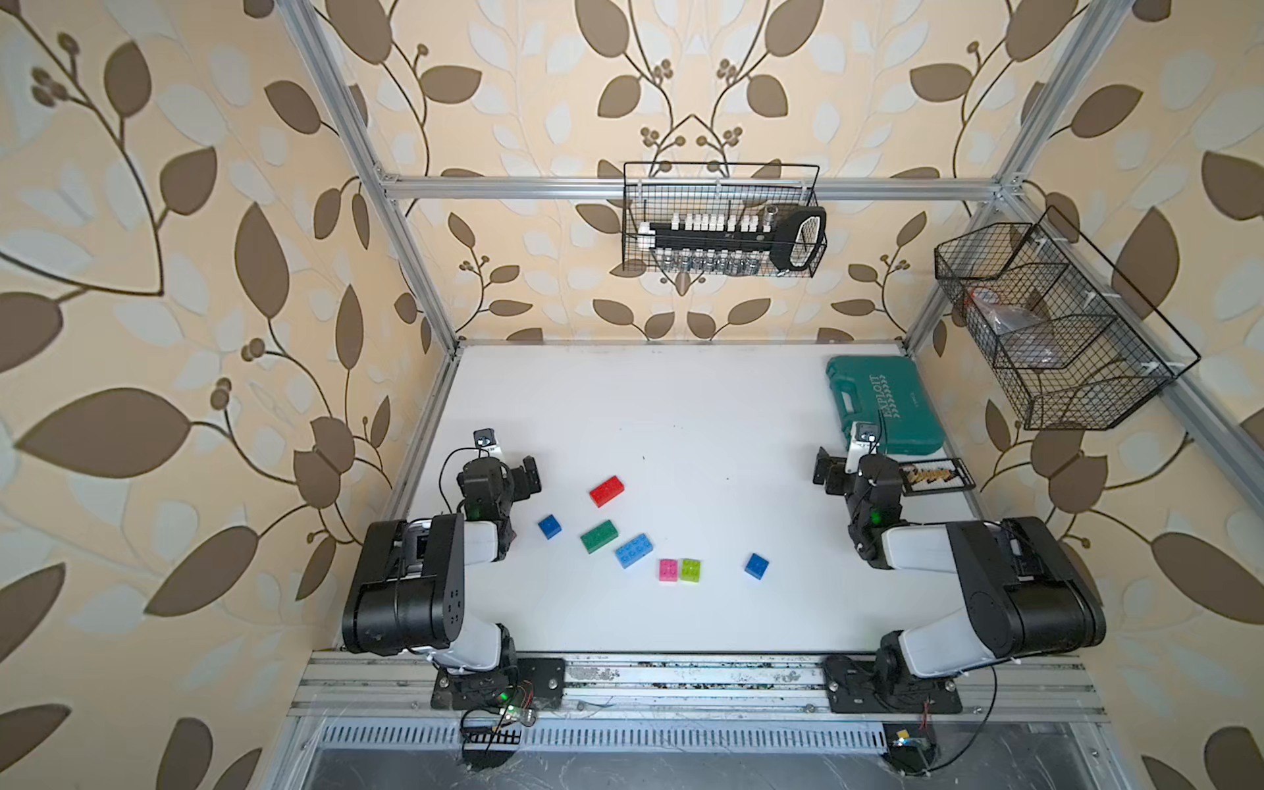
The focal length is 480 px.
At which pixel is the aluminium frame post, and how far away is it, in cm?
(1097, 28), 72.3 cm
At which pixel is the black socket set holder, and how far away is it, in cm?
(789, 237), 84.9 cm
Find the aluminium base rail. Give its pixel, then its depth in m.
(606, 690), 0.762 m
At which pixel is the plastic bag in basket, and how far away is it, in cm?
(1025, 338), 71.3 cm
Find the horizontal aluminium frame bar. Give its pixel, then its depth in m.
(382, 189), 0.934 m
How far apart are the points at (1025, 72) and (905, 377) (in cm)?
57.5
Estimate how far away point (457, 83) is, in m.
0.81
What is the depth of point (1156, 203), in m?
0.66
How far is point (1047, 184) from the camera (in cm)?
85.9
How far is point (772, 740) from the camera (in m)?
0.71
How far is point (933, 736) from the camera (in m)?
0.72
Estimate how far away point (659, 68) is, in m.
0.79
